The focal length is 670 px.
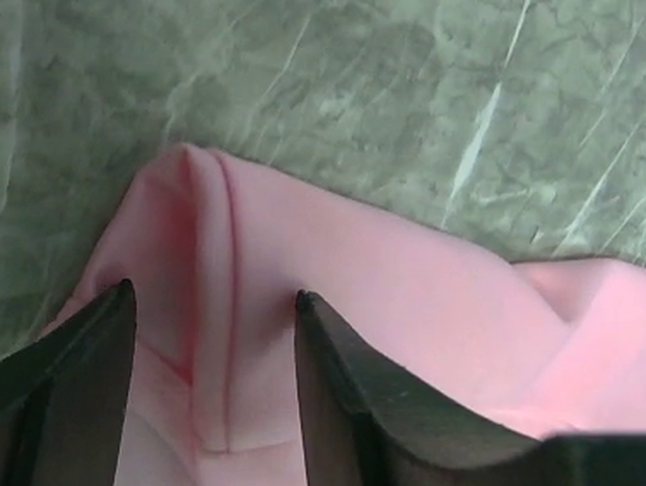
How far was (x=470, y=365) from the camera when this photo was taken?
0.22m

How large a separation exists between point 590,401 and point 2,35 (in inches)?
9.19

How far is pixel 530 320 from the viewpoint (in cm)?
22.7

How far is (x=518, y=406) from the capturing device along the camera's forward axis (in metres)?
0.24

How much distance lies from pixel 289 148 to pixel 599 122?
11.4 cm

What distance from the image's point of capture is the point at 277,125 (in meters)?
0.16

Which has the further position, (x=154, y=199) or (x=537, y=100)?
(x=537, y=100)

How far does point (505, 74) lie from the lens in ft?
0.63

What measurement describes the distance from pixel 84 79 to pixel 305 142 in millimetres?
56

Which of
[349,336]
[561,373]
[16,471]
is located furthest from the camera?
[561,373]

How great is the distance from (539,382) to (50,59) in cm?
18.9

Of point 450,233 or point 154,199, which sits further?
point 450,233

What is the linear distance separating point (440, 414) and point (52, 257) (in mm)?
91

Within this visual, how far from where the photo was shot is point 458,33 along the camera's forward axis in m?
0.18

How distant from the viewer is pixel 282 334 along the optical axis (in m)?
0.17

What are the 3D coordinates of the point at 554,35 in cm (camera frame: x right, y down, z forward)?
(6.6, -5.9, 19.8)

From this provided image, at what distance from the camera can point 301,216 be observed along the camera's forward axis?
16.5 cm

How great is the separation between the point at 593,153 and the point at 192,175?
142 mm

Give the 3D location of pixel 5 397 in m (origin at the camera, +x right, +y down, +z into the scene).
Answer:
(-0.040, 0.020, 0.081)

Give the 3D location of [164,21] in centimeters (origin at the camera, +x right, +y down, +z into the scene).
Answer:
(-3.3, -4.6, 13.4)

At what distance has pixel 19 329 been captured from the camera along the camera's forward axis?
0.453ft

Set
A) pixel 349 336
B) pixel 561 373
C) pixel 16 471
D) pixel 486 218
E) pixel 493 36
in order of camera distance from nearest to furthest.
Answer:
pixel 16 471
pixel 349 336
pixel 493 36
pixel 486 218
pixel 561 373

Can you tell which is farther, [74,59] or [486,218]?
[486,218]
